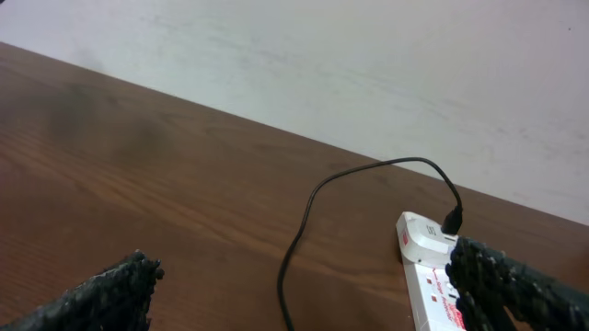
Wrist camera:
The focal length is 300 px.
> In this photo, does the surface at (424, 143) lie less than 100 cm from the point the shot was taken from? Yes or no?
yes
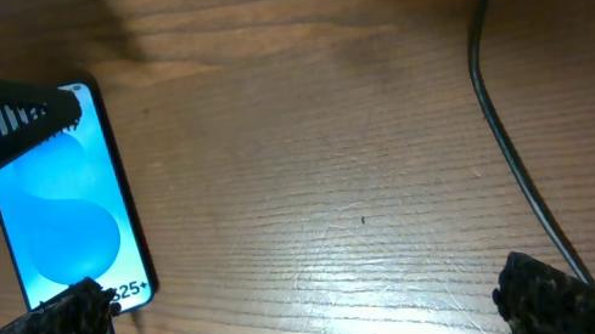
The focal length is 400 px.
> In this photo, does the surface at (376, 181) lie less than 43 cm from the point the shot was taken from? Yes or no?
yes
